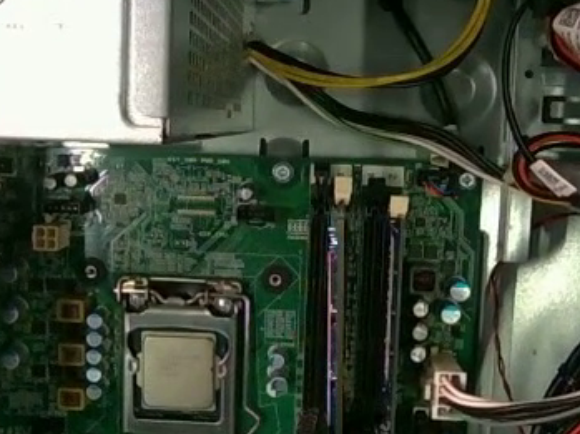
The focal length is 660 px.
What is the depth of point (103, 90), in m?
0.12
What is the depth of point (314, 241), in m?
0.26
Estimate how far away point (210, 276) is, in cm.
26.6
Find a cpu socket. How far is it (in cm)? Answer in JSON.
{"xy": [181, 321], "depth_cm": 26.2}
